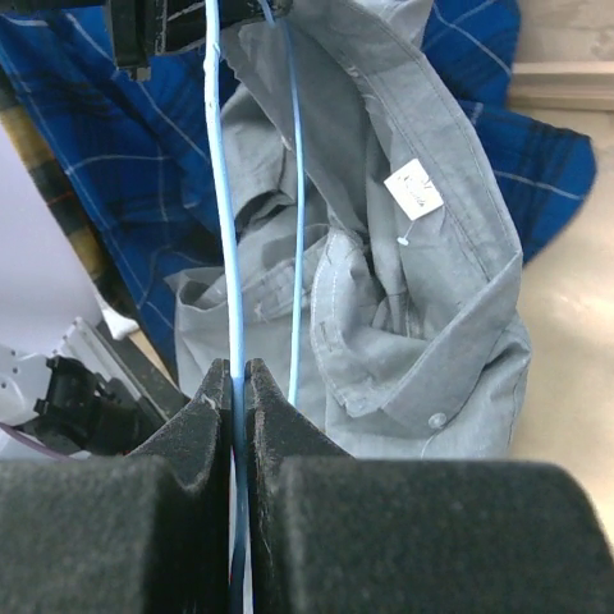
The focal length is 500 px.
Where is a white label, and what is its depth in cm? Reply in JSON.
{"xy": [409, 184], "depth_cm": 31.0}
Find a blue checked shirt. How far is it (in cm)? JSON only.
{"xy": [128, 141], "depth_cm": 46.4}
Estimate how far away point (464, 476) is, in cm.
3.3
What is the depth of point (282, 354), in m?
0.39
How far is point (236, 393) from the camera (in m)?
0.11
